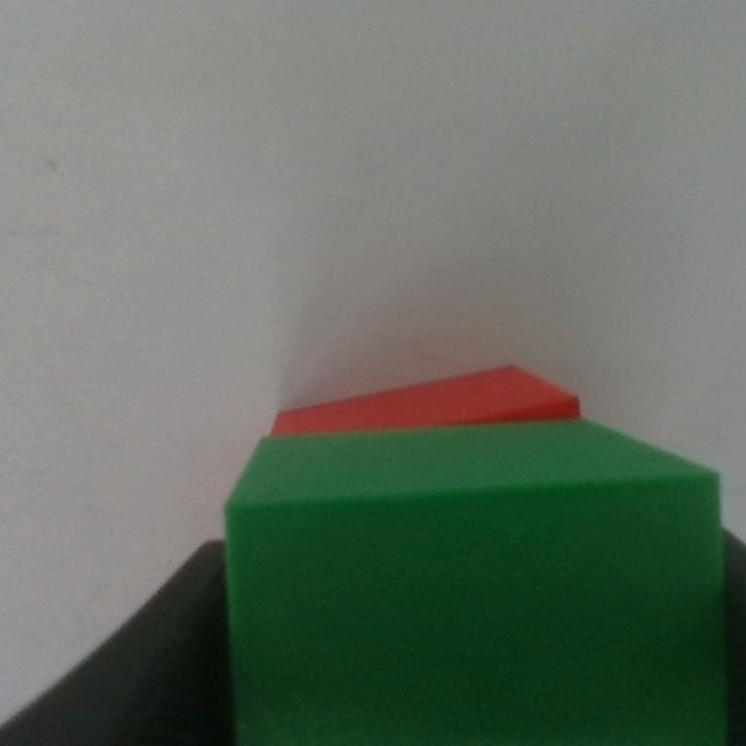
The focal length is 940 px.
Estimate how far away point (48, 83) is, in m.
0.17
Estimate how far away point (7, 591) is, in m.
0.18
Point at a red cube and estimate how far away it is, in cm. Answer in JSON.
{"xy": [434, 400], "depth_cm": 18.3}
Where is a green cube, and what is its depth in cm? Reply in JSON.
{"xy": [475, 601], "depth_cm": 9.4}
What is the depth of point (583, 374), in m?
0.19
